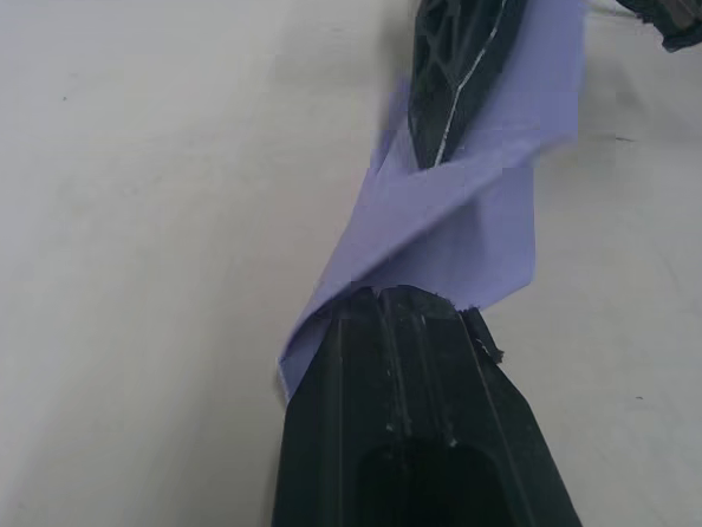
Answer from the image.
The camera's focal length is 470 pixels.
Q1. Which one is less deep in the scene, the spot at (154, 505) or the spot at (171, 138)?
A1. the spot at (154, 505)

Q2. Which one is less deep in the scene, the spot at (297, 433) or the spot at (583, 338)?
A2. the spot at (297, 433)

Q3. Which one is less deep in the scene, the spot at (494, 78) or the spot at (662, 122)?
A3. the spot at (494, 78)

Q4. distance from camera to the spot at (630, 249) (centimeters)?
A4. 11.6 centimetres

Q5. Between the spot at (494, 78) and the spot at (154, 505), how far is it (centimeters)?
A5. 10.8 centimetres

